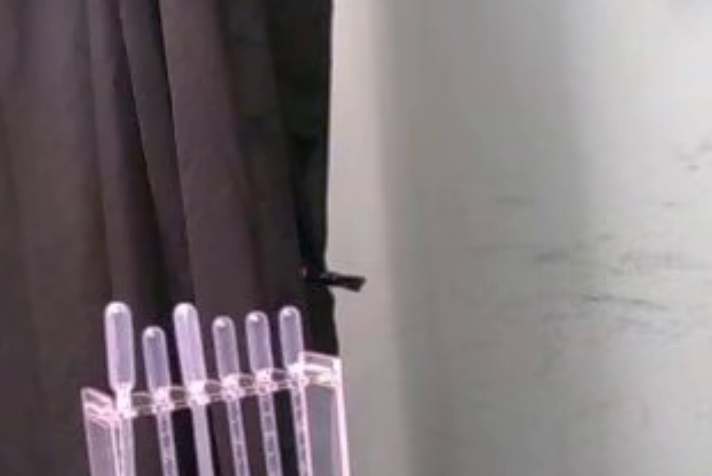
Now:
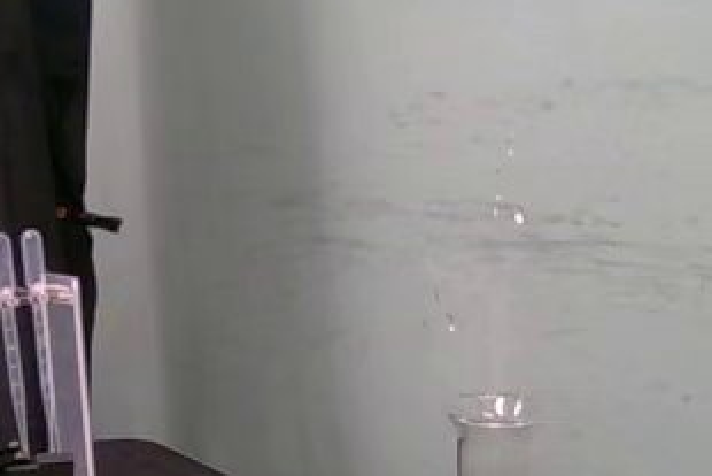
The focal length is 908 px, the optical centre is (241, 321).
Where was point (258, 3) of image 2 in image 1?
[513, 43]
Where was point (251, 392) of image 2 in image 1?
[508, 461]
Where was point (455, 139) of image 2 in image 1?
out of view
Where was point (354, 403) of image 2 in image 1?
out of view
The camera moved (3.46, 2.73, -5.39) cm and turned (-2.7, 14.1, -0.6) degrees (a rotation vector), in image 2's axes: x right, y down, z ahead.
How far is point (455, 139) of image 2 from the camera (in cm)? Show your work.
In image 1: out of view, so can't triangulate
Depth by eye ≈ 88.3 cm
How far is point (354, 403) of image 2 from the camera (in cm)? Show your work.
In image 1: out of view, so can't triangulate
Depth by eye ≈ 108.3 cm
